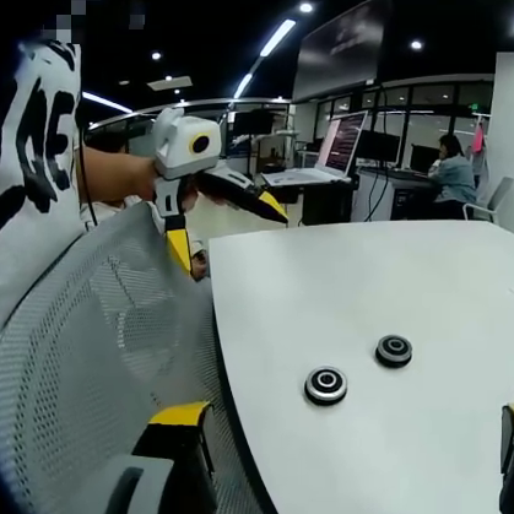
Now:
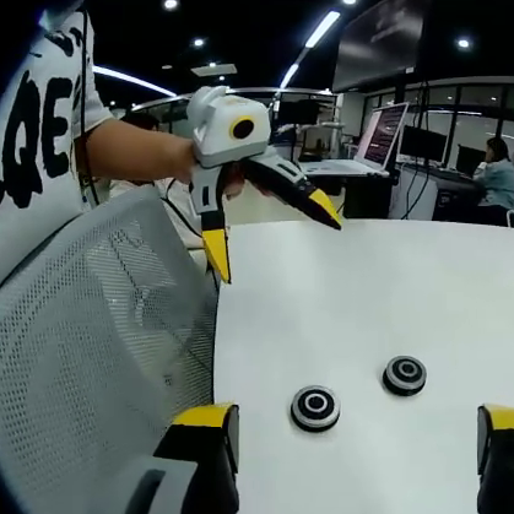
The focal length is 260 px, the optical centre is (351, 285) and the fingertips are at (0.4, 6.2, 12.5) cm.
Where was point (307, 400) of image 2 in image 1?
[319, 378]
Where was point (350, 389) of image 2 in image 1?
[350, 366]
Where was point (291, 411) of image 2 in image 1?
[305, 389]
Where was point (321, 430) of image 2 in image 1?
[334, 403]
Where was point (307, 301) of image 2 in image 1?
[289, 300]
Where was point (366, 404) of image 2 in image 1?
[365, 377]
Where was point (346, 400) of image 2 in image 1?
[350, 375]
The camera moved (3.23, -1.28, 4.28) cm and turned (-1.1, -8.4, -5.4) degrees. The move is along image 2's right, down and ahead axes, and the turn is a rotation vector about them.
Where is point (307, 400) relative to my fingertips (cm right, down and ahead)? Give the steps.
Match in image 1: (319, 378)
Lens distortion: small
Corrected for the turn = (319, 378) rotated by (1.1, 8.4, 5.4) degrees = (349, 370)
Parallax in x = 349 - 307 = 42 px
Pixels from centre = 349 - 351 = -2 px
Depth = (focal length * move right - pixels from centre * move ahead) / parallax = (260 * 3.23 - (-2) * 4.28) / 42 = (839.8 - (-8.56)) / 42 = 848.36 / 42 = 20.2 cm
Right of the camera: about -3.7 cm
Down from the camera: about 9.7 cm
From the fingertips = (right, down, depth) - fingertips = (-3.7, 9.7, 20.2) - (0.4, 6.2, 12.5) = (-4.1, 3.5, 7.7) cm
Between the fingers? no
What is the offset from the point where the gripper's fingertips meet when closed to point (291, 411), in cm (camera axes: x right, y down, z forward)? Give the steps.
Match in image 1: (305, 389)
Lens distortion: noticeable, but triangulation still works here
Corrected for the turn = (305, 389) rotated by (1.1, 8.4, 5.4) degrees = (335, 379)
Parallax in x = 335 - 291 = 44 px
Pixels from centre = 335 - 351 = -16 px
Depth = (focal length * move right - pixels from centre * move ahead) / parallax = (260 * 3.23 - (-16) * 4.28) / 44 = (839.8 - (-68.48)) / 44 = 908.28 / 44 = 20.6 cm
Right of the camera: about -5.3 cm
Down from the camera: about 11.2 cm
From the fingertips = (right, down, depth) - fingertips = (-5.3, 11.2, 20.6) - (0.4, 6.2, 12.5) = (-5.7, 5.0, 8.1) cm
Between the fingers? no
